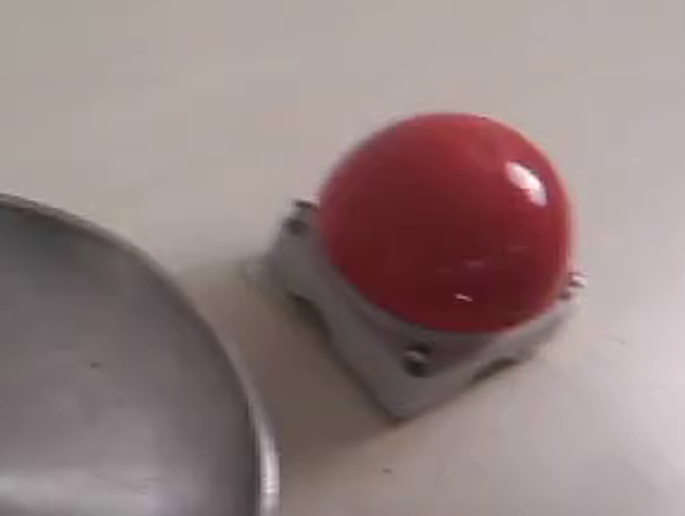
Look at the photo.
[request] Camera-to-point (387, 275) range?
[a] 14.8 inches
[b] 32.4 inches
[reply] [a]
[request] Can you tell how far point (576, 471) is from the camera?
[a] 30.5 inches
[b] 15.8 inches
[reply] [b]
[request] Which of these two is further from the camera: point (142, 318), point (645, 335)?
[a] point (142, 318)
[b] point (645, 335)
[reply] [b]
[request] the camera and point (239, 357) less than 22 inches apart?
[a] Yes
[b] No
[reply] [a]
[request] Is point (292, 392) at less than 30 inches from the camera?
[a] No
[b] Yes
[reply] [b]
